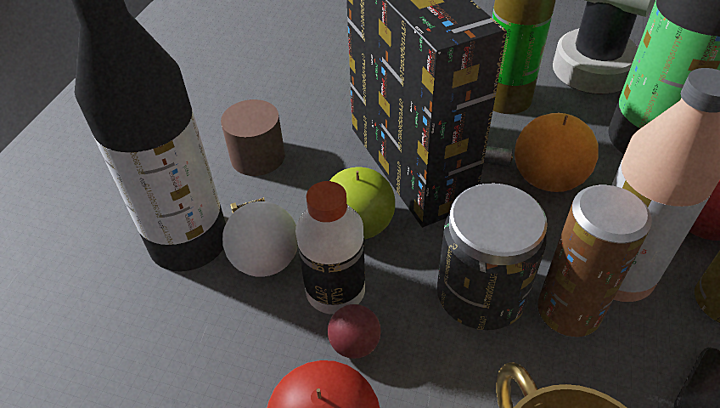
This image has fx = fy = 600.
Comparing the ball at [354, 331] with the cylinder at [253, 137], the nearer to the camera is the ball.
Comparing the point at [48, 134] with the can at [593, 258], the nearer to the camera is the can at [593, 258].
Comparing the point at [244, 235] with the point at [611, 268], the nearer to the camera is the point at [611, 268].
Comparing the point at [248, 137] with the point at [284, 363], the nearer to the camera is the point at [284, 363].
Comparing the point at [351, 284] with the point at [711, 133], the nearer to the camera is the point at [711, 133].
